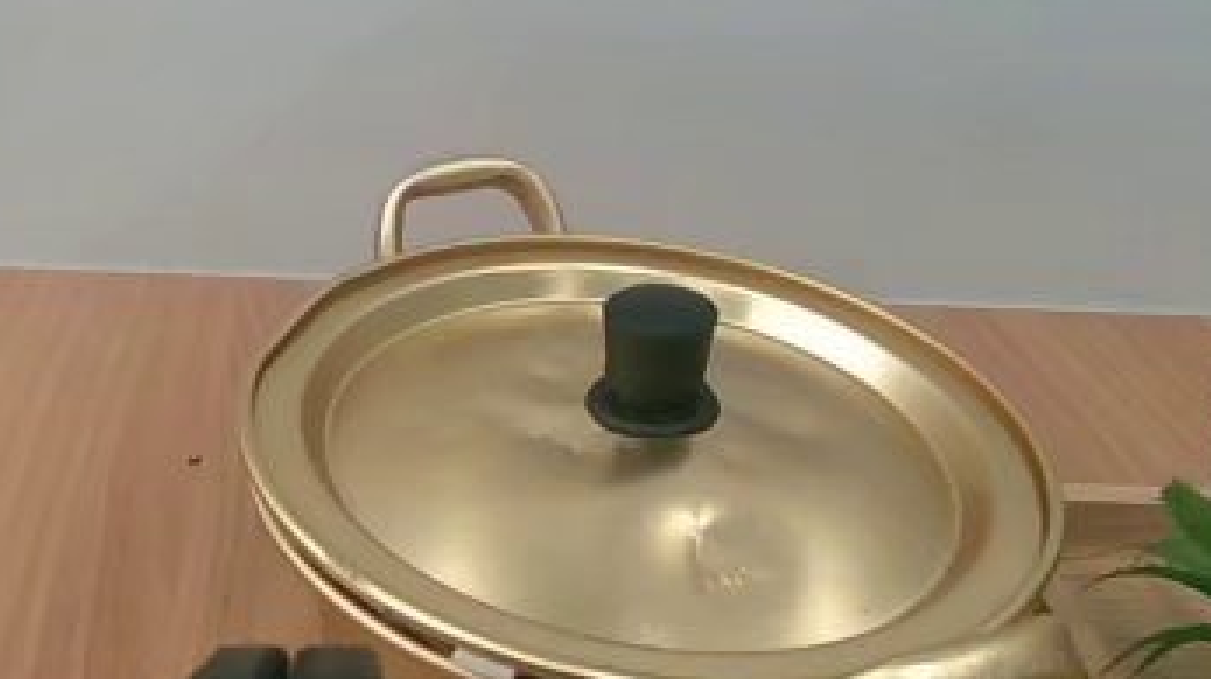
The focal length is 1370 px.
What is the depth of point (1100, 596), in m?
0.350
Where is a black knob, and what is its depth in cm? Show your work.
Location: (652, 390)
Opposite edges: (654, 285), (654, 435)
Apparent size = 435 - 285 = 150 px
Actual size: about 3.2 cm
Distance from the camera = focal length * actual size / apparent size = 1370 * 3.2 / 150 = 29.2 cm
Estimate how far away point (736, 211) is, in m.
0.486
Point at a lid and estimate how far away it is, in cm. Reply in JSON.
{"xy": [621, 467], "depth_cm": 27.2}
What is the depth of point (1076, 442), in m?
0.430
